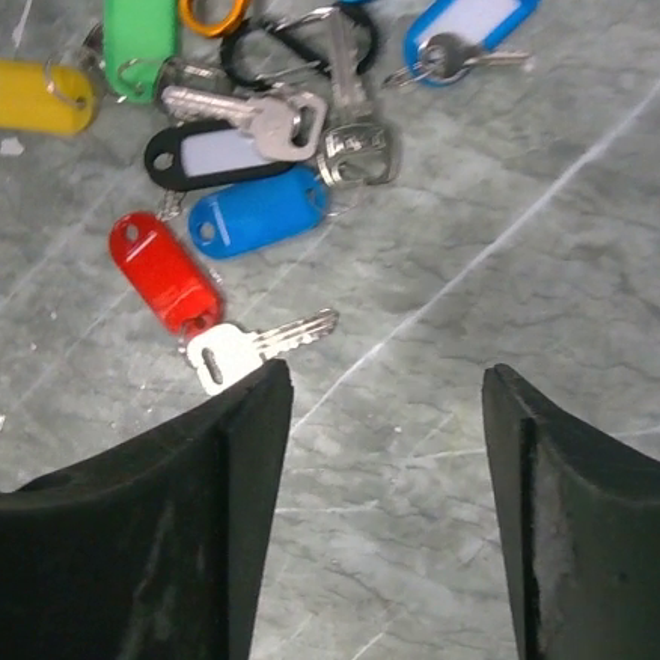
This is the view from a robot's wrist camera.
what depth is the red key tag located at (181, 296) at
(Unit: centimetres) 20.0
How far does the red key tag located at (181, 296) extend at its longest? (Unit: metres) 0.048
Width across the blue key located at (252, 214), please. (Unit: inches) 0.8
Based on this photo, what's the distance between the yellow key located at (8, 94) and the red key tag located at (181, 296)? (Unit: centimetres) 9.1
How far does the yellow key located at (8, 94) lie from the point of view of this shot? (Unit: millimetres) 199
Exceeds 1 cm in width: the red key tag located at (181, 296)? Yes
